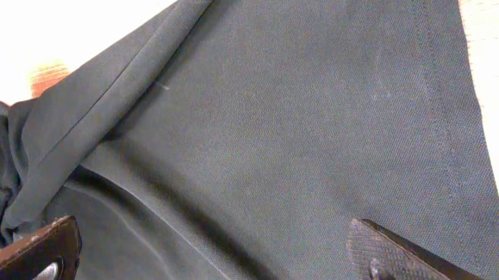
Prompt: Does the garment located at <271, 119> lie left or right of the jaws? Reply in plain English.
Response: To grasp the garment located at <271, 119>, the jaws have to slide right.

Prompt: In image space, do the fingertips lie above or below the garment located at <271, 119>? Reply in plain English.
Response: The fingertips appear below the garment located at <271, 119> in the frame.

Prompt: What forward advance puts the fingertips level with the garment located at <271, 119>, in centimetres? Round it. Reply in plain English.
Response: The forward offset of the garment located at <271, 119> from the gripper's fingertips along the approach axis is 9 cm.

